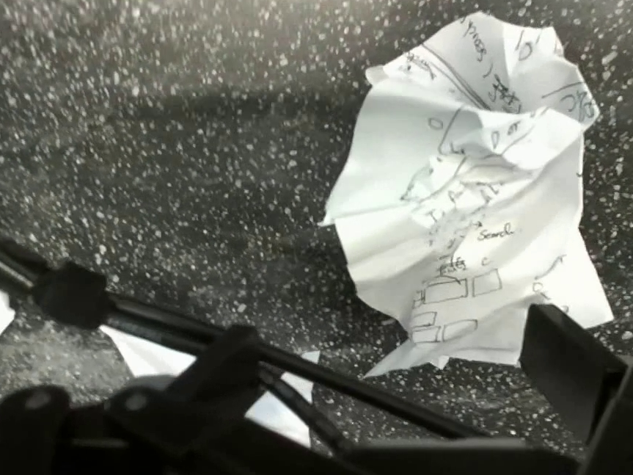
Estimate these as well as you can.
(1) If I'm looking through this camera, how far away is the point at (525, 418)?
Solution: 27 cm or so.
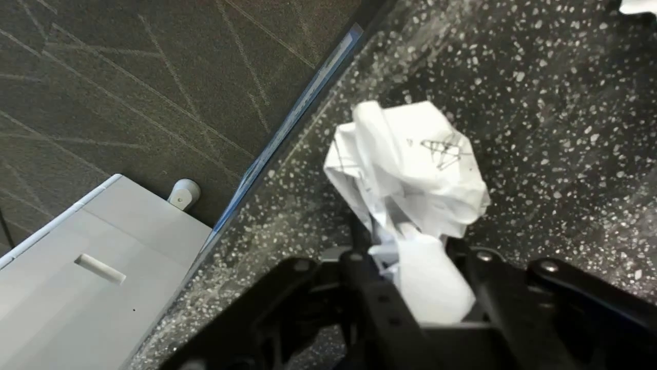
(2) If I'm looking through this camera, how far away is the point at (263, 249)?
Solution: 18 cm or so.
